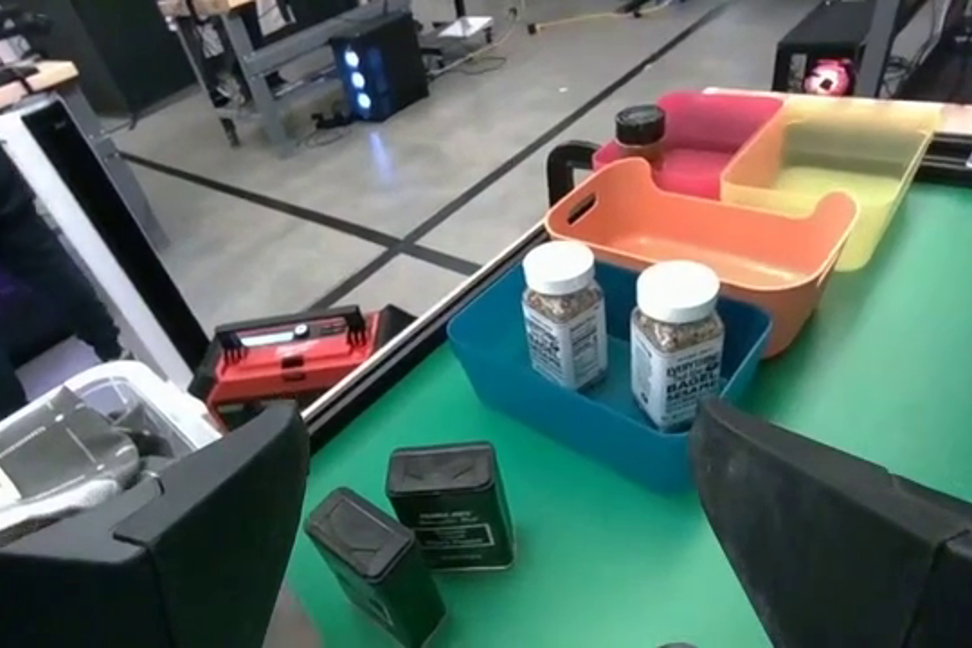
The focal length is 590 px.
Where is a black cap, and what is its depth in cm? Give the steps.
Location: (641, 119)
Edges: (616, 125), (665, 125)
Apparent size = 665 - 616 = 49 px
Physical size ~ 4.3 cm
Distance = focal length * physical size / apparent size = 590 * 4.3 / 49 = 51.8 cm
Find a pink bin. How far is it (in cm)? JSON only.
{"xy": [717, 119], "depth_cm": 63.3}
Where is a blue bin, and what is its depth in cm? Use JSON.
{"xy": [593, 420], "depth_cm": 35.2}
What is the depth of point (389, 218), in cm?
249.0
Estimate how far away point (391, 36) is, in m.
3.268
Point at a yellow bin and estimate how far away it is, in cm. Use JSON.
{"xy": [837, 144], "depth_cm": 57.0}
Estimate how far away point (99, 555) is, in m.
0.054
